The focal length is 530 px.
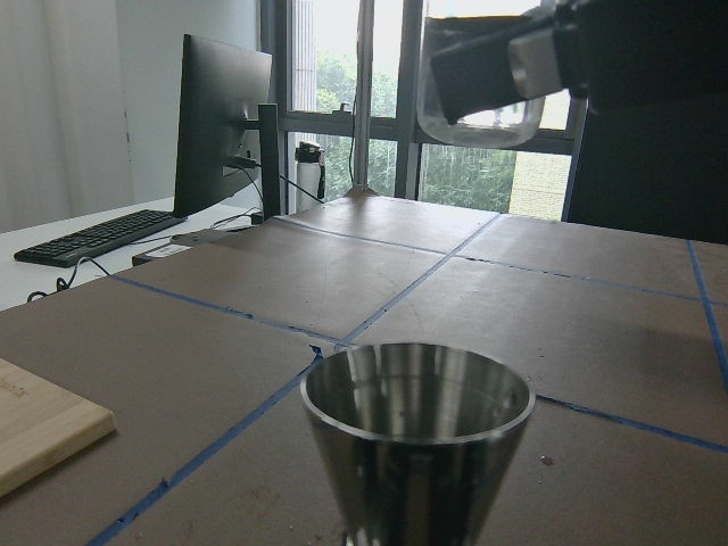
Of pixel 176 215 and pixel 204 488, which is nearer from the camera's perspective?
pixel 204 488

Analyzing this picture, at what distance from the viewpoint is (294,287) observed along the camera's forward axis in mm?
778

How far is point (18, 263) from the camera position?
1103mm

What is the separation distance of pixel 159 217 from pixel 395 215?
2.174ft

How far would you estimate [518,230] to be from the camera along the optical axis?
3.783ft

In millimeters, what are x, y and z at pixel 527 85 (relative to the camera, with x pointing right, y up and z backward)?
(49, 57, -159)

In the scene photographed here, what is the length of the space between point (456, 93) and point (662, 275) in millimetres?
875

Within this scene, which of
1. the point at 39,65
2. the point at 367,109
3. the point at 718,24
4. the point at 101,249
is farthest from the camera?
the point at 39,65

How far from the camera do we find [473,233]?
3.634 feet

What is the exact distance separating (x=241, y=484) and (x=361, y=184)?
3.590 ft

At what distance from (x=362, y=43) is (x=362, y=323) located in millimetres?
880

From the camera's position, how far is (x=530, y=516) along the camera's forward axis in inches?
14.81

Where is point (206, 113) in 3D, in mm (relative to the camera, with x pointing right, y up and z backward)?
(-294, 303, -983)

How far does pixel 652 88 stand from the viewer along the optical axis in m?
0.127

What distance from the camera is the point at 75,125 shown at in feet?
7.582

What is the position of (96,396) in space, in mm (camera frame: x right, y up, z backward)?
(-251, -113, -493)

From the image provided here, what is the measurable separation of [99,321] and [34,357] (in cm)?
9.7

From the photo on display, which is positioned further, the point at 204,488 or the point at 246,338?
the point at 246,338

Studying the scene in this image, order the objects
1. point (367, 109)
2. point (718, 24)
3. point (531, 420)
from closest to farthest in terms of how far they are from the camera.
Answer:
point (718, 24) < point (531, 420) < point (367, 109)

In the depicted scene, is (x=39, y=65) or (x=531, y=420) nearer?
(x=531, y=420)

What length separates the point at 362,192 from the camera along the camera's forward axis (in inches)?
55.25

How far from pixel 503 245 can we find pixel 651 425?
581mm

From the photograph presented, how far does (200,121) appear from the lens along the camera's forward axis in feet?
3.177
